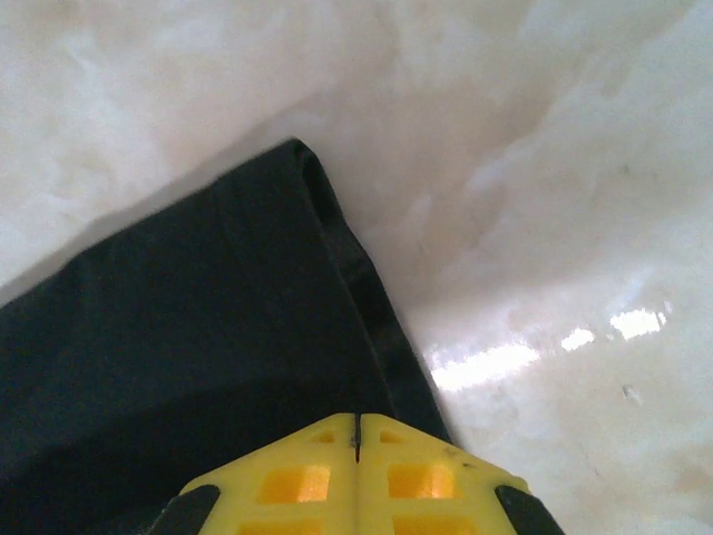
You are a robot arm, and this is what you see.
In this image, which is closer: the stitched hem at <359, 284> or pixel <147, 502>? The stitched hem at <359, 284>, it seems.
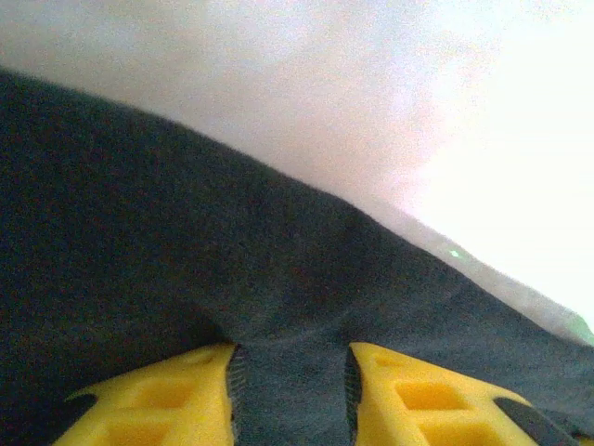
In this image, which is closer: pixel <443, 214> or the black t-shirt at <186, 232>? The black t-shirt at <186, 232>, it seems.
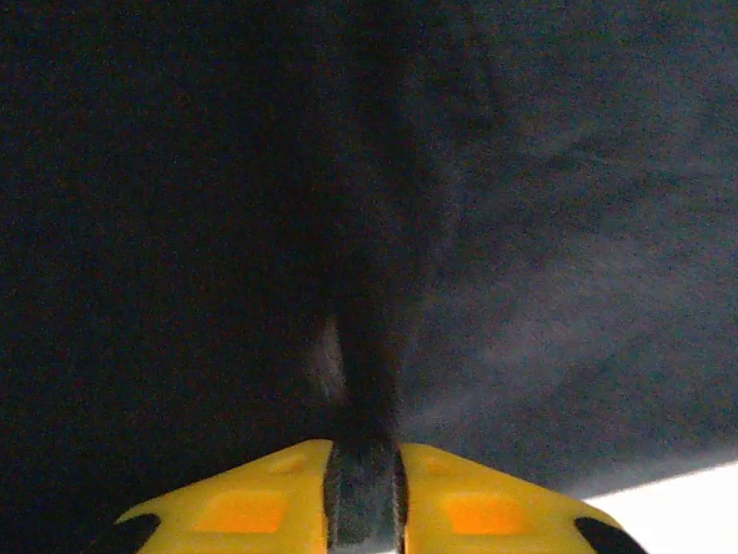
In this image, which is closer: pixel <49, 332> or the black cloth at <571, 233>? Pixel <49, 332>, it seems.
